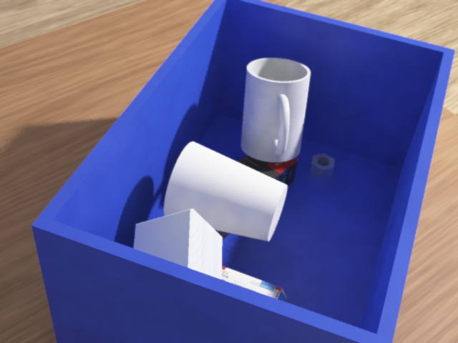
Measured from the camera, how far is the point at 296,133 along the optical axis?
692 millimetres

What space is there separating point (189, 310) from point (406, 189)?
0.782 ft

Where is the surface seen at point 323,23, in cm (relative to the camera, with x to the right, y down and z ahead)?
(10.1, -15.9, 68.9)

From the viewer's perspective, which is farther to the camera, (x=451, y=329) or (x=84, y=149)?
(x=84, y=149)

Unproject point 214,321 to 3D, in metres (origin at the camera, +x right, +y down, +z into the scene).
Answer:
(-0.010, 0.107, 0.455)

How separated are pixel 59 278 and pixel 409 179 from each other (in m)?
0.310

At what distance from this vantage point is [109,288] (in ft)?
1.562

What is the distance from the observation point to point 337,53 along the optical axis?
2.318 feet

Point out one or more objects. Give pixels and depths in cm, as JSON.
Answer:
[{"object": "nut", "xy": [323, 161], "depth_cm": 76.7}, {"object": "cup", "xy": [225, 194], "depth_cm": 58.5}]

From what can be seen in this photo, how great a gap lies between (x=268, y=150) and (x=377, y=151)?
15.9 centimetres

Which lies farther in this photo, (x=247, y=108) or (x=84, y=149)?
(x=84, y=149)

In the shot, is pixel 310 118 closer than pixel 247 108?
No

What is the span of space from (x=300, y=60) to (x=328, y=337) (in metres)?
0.391

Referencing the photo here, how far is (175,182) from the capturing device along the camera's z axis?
0.588 meters

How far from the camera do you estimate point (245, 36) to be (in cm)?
73.5

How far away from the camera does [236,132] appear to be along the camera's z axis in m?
0.803

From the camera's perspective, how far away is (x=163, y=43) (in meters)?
0.937

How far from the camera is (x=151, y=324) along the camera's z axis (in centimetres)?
48.8
